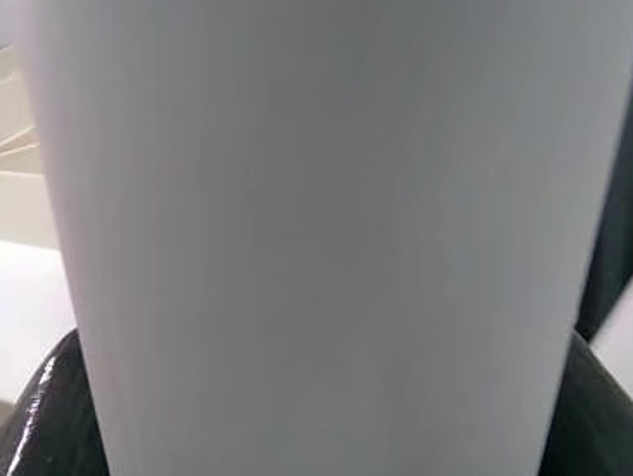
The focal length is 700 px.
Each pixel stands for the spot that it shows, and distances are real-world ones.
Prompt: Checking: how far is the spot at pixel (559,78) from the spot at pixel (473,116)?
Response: ~0.7 centimetres.

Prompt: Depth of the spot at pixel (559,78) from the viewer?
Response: ~5.2 centimetres.

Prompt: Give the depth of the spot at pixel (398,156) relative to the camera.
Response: ~5.0 centimetres.

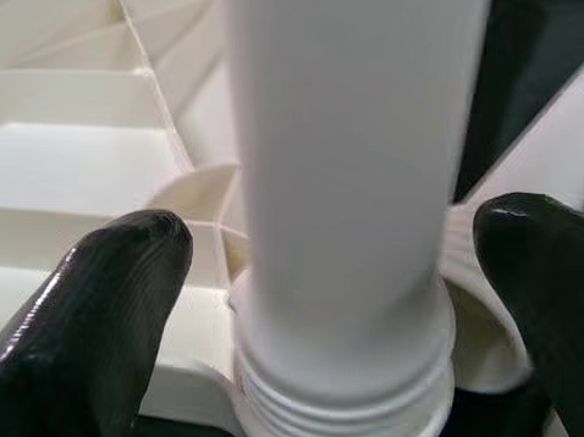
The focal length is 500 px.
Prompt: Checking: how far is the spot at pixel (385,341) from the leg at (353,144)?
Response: ~3.9 centimetres.

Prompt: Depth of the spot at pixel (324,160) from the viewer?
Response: ~6.4 centimetres.

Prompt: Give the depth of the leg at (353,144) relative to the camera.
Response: ~6.2 centimetres.

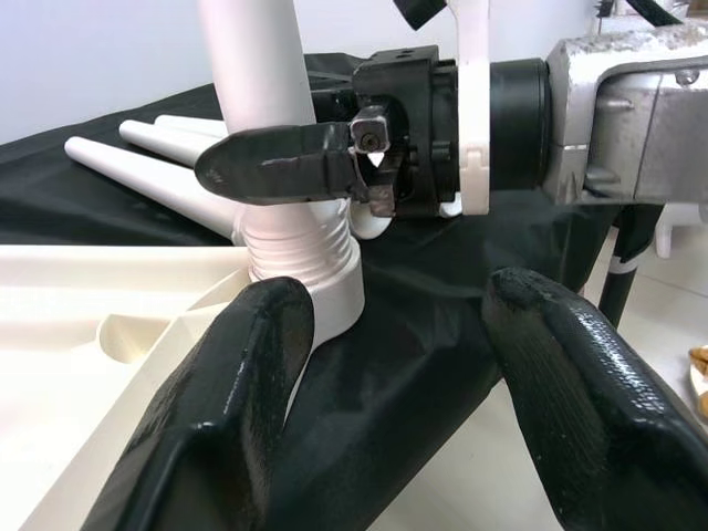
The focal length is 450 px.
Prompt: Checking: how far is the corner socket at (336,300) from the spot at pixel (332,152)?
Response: ~8.2 centimetres.

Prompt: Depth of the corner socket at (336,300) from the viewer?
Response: ~20.5 centimetres.

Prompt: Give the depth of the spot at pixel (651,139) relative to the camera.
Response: ~13.6 centimetres.

